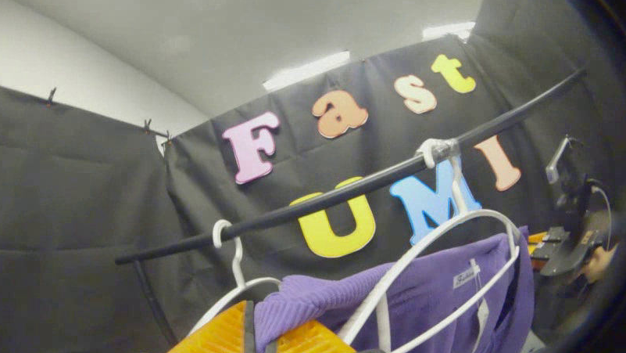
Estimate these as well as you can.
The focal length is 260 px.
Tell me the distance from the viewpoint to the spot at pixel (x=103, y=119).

32.1 in.

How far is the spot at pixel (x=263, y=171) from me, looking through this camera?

41.5 in.

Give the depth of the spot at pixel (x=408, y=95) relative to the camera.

42.8 in.

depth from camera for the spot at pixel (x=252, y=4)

58.5 in.

